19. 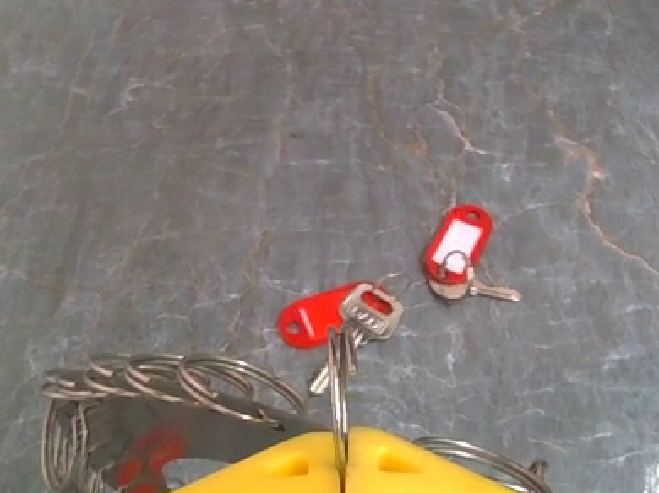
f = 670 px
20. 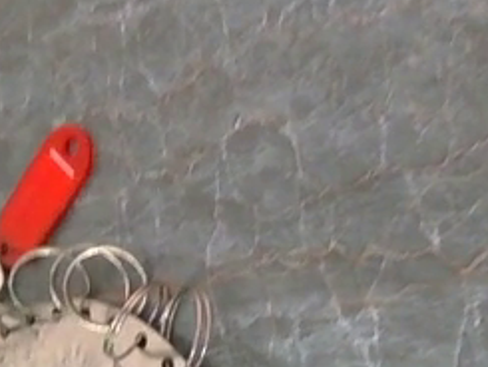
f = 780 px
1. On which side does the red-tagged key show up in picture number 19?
Right
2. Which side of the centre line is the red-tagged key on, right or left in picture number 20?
Left
